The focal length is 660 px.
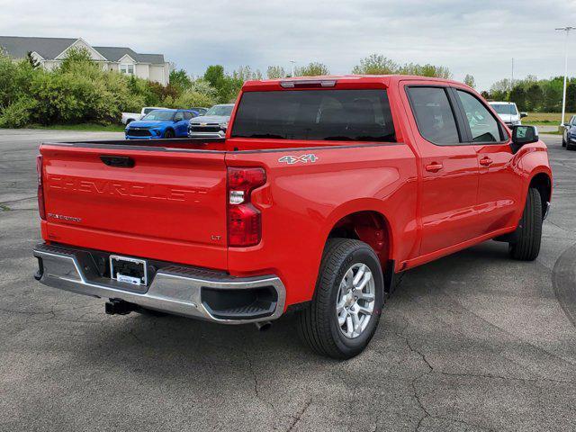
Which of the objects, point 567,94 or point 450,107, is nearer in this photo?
point 450,107

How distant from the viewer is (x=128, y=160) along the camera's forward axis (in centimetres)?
383

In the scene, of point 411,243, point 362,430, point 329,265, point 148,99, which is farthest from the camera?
point 148,99

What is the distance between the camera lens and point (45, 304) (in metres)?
5.49

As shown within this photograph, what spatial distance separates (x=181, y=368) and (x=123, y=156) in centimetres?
139

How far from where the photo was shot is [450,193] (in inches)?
208

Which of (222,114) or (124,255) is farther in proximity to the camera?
(222,114)

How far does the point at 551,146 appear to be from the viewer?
97.4 ft

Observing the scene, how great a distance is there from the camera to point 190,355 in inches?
172

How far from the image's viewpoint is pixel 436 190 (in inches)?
200

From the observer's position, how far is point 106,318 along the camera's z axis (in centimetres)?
516

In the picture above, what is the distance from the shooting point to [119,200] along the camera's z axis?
12.8ft

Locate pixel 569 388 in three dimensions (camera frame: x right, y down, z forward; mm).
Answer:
(1649, 1011, 3846)

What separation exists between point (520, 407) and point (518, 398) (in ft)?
0.38

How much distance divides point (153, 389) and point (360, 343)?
4.48 feet

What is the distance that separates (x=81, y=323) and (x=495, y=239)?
4259mm

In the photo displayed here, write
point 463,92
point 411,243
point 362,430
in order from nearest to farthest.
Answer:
point 362,430 → point 411,243 → point 463,92

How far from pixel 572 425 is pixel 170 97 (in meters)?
60.1

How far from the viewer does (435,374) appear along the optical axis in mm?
4039

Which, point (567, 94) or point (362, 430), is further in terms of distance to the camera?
point (567, 94)

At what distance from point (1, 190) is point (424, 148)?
11.0 m

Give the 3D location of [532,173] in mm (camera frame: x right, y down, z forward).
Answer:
(2471, -432, 6633)

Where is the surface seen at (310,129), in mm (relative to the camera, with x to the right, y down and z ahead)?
(177, -698, 5270)
